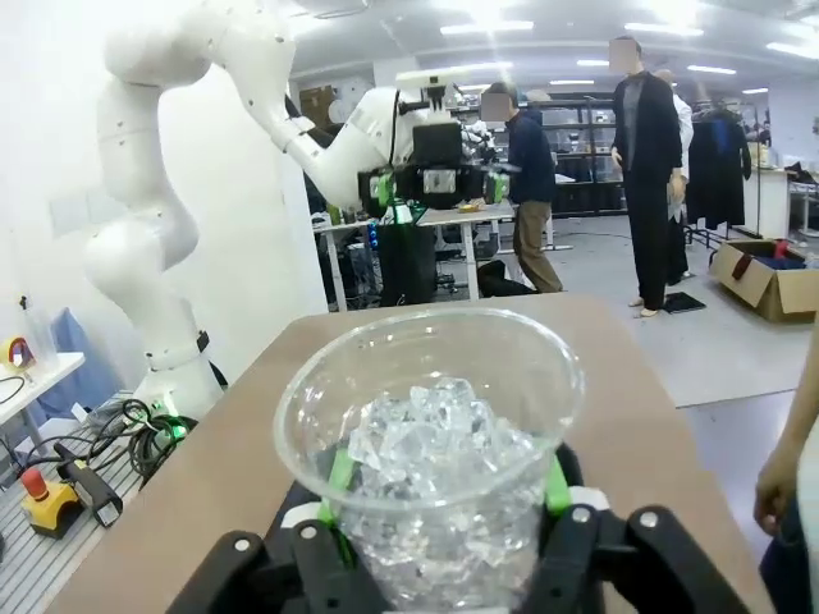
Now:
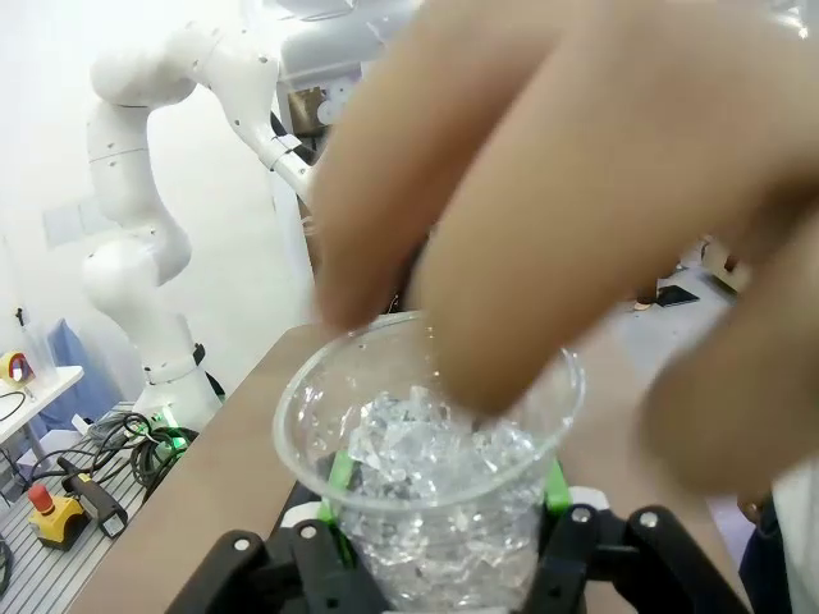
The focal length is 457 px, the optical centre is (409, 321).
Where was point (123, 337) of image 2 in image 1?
[126, 327]
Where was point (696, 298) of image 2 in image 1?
[703, 306]
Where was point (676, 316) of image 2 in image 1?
[683, 323]
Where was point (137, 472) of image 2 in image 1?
[135, 460]
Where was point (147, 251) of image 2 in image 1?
[154, 233]
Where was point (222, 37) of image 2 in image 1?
[237, 17]
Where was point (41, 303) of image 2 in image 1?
[45, 293]
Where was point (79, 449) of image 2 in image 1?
[77, 436]
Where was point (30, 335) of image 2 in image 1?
[32, 320]
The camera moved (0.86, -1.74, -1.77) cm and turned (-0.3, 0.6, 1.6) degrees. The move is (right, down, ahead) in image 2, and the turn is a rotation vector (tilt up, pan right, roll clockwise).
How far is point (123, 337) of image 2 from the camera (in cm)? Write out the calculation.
Same point in image 1: (126, 327)
Lens distortion: too large to triangulate
Estimated depth ≈ 197.8 cm
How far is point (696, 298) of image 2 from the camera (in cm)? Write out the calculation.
Same point in image 1: (703, 306)
Lens distortion: too large to triangulate
Estimated depth ≈ 274.8 cm
